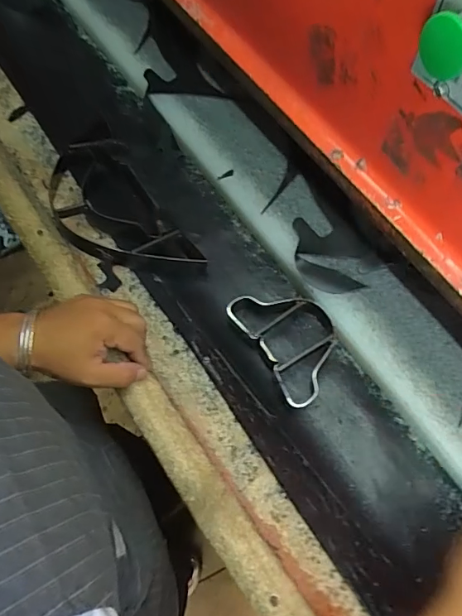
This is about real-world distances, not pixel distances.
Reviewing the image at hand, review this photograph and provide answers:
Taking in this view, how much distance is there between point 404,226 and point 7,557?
0.407 m

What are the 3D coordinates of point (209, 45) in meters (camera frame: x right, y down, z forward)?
(-0.025, -0.306, 0.552)

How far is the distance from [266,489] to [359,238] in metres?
0.287

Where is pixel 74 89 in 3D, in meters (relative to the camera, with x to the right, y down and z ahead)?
(-0.215, -0.302, 0.652)

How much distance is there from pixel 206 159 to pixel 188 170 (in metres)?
0.029

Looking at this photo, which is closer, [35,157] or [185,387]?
[185,387]

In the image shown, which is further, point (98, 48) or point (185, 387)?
point (98, 48)

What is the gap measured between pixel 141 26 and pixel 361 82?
0.349 meters

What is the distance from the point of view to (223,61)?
1.807 ft

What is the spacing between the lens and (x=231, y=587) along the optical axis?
3.840ft

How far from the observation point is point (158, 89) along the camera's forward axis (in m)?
0.593

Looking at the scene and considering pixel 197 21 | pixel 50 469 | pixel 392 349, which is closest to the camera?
pixel 50 469

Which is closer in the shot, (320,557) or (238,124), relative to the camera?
(320,557)

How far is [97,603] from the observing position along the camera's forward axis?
253 mm

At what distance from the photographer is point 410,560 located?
44.0cm

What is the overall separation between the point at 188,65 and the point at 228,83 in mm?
76

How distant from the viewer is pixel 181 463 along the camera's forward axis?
0.433 m

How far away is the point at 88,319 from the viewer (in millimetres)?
425

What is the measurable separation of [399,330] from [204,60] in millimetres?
397

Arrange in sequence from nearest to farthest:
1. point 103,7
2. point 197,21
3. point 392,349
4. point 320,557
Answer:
point 320,557 < point 392,349 < point 197,21 < point 103,7

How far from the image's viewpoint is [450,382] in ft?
1.538

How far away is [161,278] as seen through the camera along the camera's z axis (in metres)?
0.542

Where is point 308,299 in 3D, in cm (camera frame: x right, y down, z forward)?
(8.4, -0.9, 51.2)
